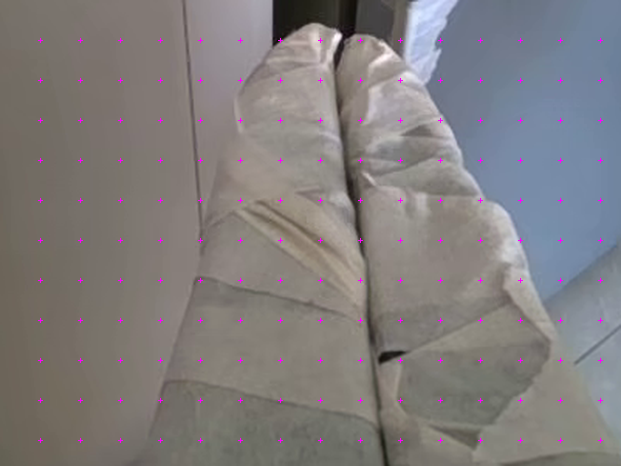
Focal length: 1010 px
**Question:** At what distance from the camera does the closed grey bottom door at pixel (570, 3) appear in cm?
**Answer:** Around 72.8 centimeters.

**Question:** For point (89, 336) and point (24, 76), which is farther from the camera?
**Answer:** Point (89, 336).

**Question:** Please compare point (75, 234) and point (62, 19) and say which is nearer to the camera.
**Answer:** Point (62, 19).

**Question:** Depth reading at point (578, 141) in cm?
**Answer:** Around 93.4 centimeters.

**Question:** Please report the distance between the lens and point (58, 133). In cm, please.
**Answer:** Around 58.6 centimeters.

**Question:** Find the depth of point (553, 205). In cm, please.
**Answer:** Around 102.1 centimeters.

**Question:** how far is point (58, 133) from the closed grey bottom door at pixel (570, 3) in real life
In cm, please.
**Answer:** Around 37.4 centimeters.

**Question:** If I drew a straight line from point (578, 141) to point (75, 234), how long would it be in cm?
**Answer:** Around 48.1 centimeters.

